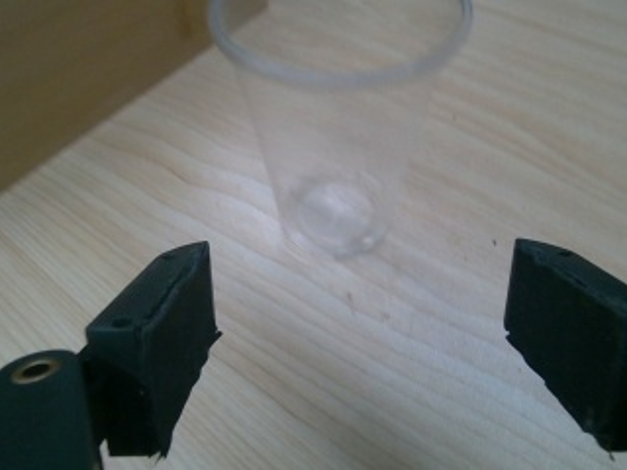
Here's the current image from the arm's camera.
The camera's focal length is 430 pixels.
If I'm looking through this camera, how far away is the spot at 257,349? Round it. Say it as you would aloud. six inches
What is the true 3D distance from the spot at 208,140 to the spot at 498,167? Round it. Say it as you would aloud. six inches
What's nearer the camera in this picture, the spot at 208,140 or the spot at 249,326? the spot at 249,326
Can you tell me which is farther away, the spot at 620,183 or the spot at 526,79? the spot at 526,79
What's the depth of the spot at 275,418 in this frame? Round it. Say it as you would aloud. six inches
How far from the spot at 275,418 is the spot at 620,183? Round it. Say it as you would aloud. seven inches
Depth to the spot at 498,167, please. Round it. Say it as you would aloud. eight inches
how far away is the spot at 526,79 from the spot at 257,349
Round it. Say it as you would aloud. eight inches
